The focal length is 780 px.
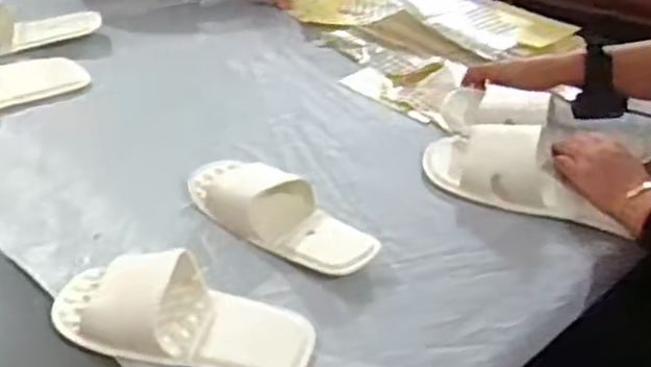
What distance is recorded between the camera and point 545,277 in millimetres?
802

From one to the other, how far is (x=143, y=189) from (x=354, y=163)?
0.791 feet

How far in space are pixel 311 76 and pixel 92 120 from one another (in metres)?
0.291

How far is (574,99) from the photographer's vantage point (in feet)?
3.284

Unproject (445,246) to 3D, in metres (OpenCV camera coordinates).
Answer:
(0.127, 0.067, 0.818)

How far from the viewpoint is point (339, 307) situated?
730 mm

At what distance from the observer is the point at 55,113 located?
0.948 m

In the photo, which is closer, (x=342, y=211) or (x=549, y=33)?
(x=342, y=211)

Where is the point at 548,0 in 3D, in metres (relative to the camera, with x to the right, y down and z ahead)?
(0.350, -0.286, 1.195)

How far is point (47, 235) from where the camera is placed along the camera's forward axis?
30.44 inches

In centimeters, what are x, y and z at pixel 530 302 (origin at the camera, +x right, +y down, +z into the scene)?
(20.8, 12.1, 78.2)

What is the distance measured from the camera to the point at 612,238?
0.816 meters

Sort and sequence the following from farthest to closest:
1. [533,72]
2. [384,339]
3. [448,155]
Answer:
[533,72]
[448,155]
[384,339]

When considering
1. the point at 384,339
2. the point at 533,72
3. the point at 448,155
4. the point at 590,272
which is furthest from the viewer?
the point at 533,72

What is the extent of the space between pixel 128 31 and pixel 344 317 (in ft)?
1.911

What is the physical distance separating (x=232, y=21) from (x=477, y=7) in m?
0.398

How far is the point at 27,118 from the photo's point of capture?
928 mm

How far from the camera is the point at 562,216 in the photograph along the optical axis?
0.828m

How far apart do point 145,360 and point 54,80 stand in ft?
1.520

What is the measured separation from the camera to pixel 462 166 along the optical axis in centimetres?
86.7

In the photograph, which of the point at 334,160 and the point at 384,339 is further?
the point at 334,160

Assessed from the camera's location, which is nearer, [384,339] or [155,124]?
[384,339]

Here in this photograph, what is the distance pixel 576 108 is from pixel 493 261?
0.980 ft
